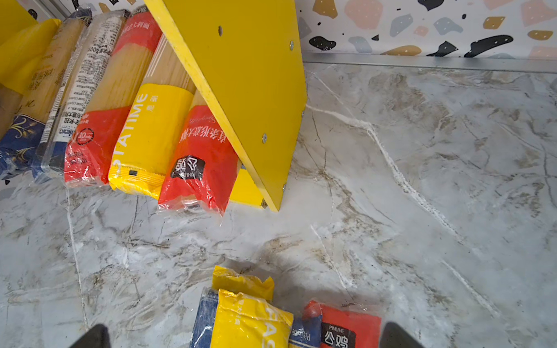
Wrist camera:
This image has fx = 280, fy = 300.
Estimate how far from the lens the yellow-wrapped pack @ (3, 78) is. Give it in metres. Tell me briefly.
=> 0.370 metres.
In this picture, how far from the camera is the spot at pixel (312, 183) (metres)? Tell me briefly.
=> Roughly 0.427 metres.
From the camera, how far is the spot at pixel (476, 59) (metres)? Tell me briefly.
=> Maybe 0.479 metres.
From the camera's point of view, which is nearer: the spot at pixel (214, 324) or the spot at pixel (40, 282)? Tell me briefly.
=> The spot at pixel (214, 324), I think.
What's the z-distance of the spot at pixel (200, 314) from the camera (metres)? Tell me briefly.
=> Approximately 0.320 metres.
how far is it the yellow-wrapped pack @ (3, 78) to the spot at pixel (505, 277)
Give it in metres. Tell me briefly.
=> Roughly 0.710 metres in a straight line.
Between the spot at pixel (505, 277) and the spot at pixel (502, 113), which is further from where the shot was taken? Answer in a sentence.
=> The spot at pixel (502, 113) sits farther back.
What distance separates the spot at pixel (502, 113) from the spot at pixel (312, 183) (metres)? Answer in a sentence.
=> I'd say 0.270 metres.
